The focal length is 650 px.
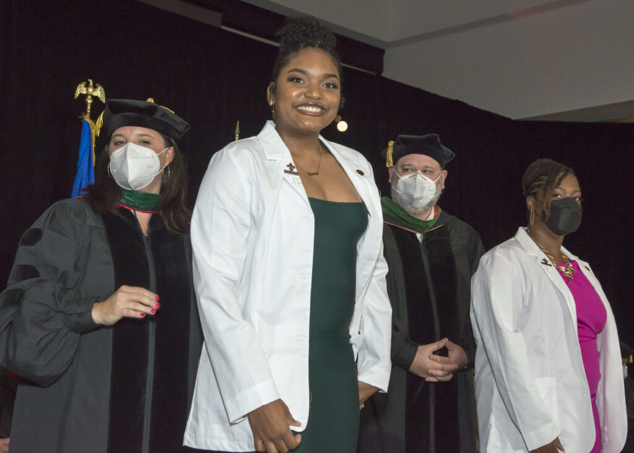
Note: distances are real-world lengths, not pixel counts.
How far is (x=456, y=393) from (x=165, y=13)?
3.02 m

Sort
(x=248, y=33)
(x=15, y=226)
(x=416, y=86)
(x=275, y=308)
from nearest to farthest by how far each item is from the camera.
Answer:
(x=275, y=308) → (x=15, y=226) → (x=248, y=33) → (x=416, y=86)

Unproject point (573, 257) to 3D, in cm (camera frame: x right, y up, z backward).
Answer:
(126, -15, -320)

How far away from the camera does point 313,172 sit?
6.26ft

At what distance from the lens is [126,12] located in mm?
4125

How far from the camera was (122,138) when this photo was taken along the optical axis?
2.69 meters

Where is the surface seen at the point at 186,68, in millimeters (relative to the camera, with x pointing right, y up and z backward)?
(-885, 1075, -4434)

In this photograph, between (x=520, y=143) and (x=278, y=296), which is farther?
(x=520, y=143)

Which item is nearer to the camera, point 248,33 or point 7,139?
point 7,139

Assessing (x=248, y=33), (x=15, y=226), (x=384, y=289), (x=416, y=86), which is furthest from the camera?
(x=416, y=86)

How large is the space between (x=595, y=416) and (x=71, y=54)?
11.2ft

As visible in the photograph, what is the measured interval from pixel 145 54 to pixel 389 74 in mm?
4338

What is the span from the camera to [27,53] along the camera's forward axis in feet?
12.1

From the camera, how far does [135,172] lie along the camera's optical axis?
8.52 ft

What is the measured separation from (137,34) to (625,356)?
3.65 m

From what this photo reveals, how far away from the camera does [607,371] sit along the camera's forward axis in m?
2.93

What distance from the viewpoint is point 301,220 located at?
1709 mm

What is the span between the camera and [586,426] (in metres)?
2.70

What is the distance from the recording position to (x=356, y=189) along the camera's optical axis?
194 cm

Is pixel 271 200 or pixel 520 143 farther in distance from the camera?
pixel 520 143

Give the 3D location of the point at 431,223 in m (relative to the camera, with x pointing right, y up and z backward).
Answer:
(0.58, 0.01, -3.27)

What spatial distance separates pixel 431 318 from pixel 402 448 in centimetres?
61

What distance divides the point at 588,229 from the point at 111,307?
19.2 feet
